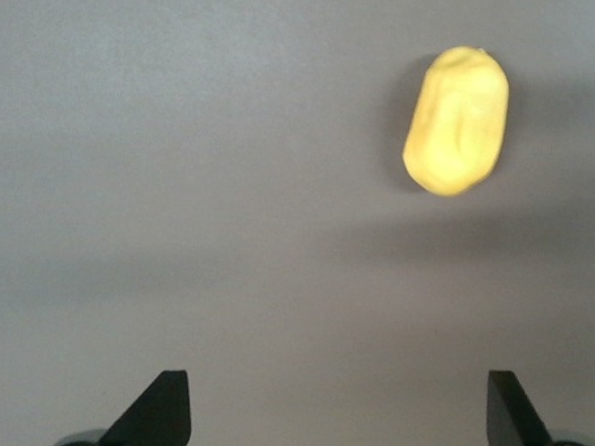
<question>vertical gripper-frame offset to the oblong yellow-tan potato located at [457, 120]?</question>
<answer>Up: 10.4 centimeters.</answer>
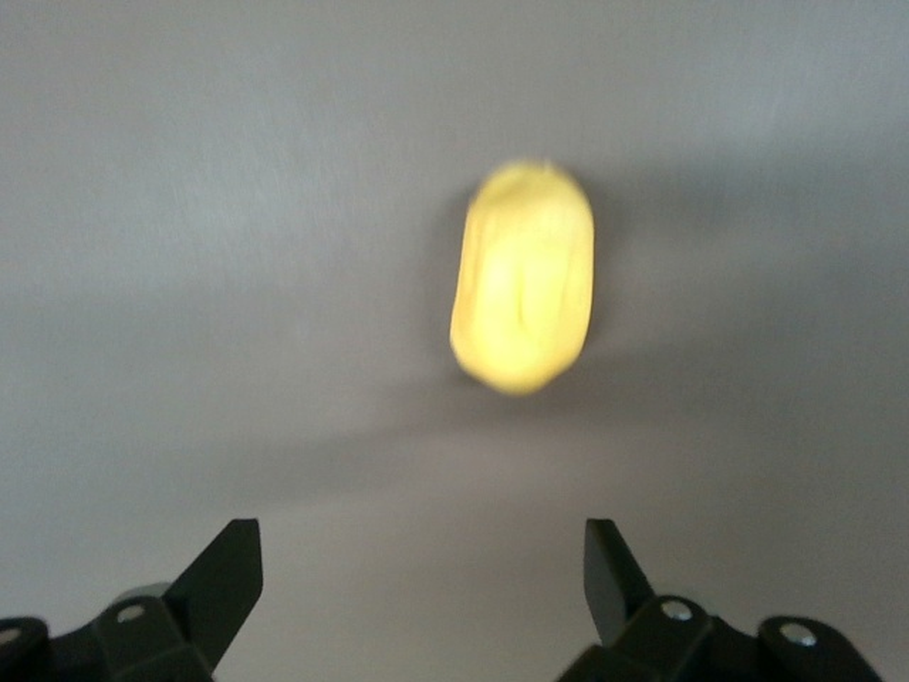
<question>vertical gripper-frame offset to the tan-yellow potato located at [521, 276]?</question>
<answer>Up: 8.5 centimeters.</answer>
